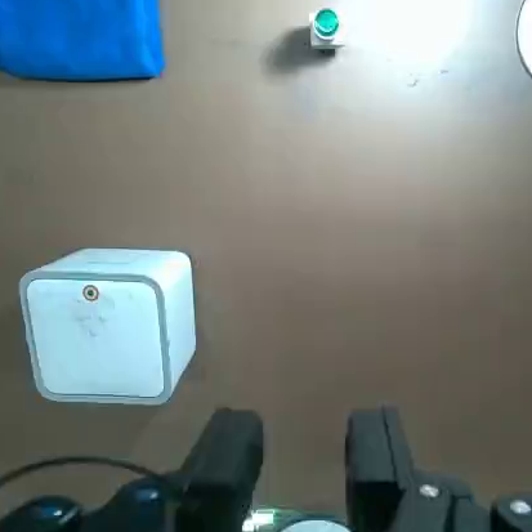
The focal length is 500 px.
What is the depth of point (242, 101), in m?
0.56
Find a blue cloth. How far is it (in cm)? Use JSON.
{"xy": [62, 13], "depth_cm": 50.6}
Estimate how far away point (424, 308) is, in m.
0.63
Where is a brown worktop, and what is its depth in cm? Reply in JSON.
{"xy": [437, 281], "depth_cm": 61.6}
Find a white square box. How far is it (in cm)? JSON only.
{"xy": [110, 325], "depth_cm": 51.1}
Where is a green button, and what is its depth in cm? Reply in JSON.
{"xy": [326, 25], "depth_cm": 46.4}
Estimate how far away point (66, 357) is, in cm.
52.3
